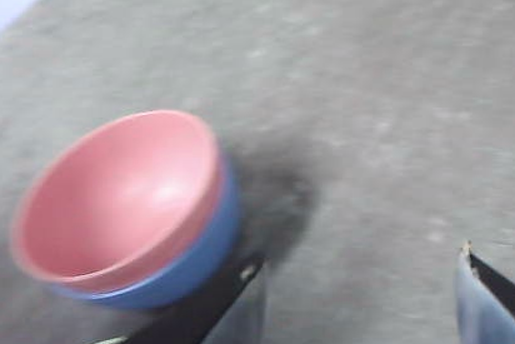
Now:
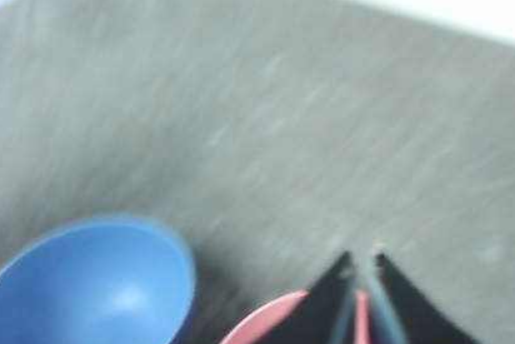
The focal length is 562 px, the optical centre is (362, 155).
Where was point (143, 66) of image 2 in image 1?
[186, 3]
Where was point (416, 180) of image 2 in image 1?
[467, 48]
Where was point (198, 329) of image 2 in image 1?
[259, 227]
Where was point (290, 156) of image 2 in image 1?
[333, 53]
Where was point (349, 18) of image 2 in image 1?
out of view
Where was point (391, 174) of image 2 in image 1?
[439, 47]
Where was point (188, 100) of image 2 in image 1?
[230, 24]
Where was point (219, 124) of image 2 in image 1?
[261, 39]
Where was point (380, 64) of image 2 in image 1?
out of view
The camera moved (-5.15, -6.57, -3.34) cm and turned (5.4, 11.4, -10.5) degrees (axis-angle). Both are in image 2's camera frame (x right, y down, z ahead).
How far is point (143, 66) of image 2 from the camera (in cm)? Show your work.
Same point in image 1: (186, 3)
Lens distortion: small
Without the rotation = (186, 3) rotated by (-5.4, -11.4, 10.5) degrees = (89, 7)
Disparity in y = 7 - 66 = -59 px
Pixels from centre = 7 - 155 = -148 px
Depth = (focal length · move down - pixels from centre · move ahead) / disparity = (562 · (-6.57) - (-148) · (-3.34)) / (-59) = (-3692.34 - 494.32) / (-59) = -4186.66 / (-59) = 71.0 cm
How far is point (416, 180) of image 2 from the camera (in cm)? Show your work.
Same point in image 1: (467, 48)
Lens distortion: small
Without the rotation = (467, 48) rotated by (-5.4, -11.4, 10.5) degrees = (366, 114)
Disparity in y = 114 - 180 = -66 px
Pixels from centre = 114 - 155 = -41 px
Depth = (focal length · move down - pixels from centre · move ahead) / disparity = (562 · (-6.57) - (-41) · (-3.34)) / (-66) = (-3692.34 - 136.94) / (-66) = -3829.28 / (-66) = 58.0 cm
